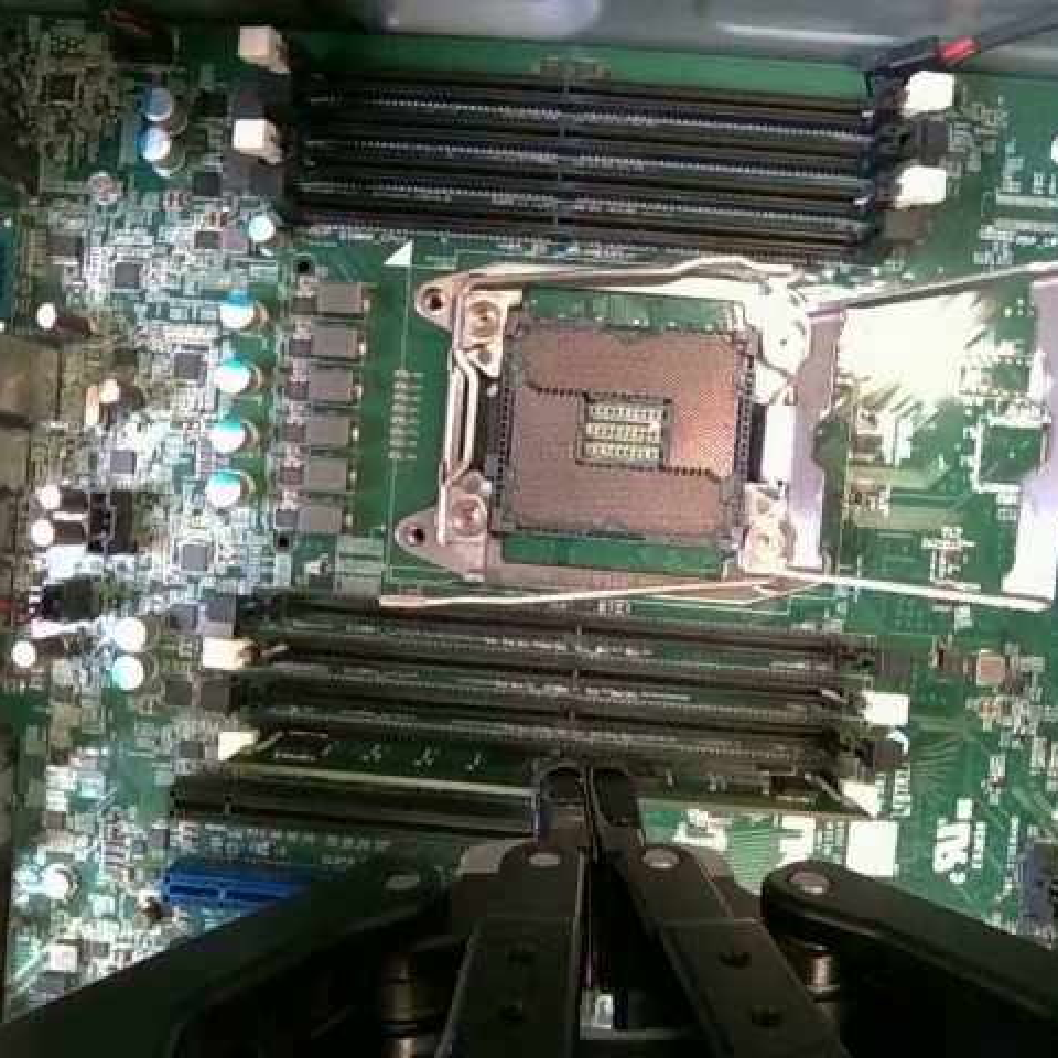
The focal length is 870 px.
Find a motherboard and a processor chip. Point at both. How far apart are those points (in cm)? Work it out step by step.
Motherboard: pixel (677, 417), depth ~ 20.4 cm
Processor chip: pixel (622, 419), depth ~ 20.5 cm
Difference in the image plane ~ 1.3 cm
Depth difference = 20.5 - 20.4 = 0.1 cm
Straight-line distance = sqrt(difference in the image plane**2 + depth difference**2) = sqrt(1.3**2 + 0.1**2) = 1.3 cm
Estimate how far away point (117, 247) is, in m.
0.209
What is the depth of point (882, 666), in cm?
19.1
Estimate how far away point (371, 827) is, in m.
0.203
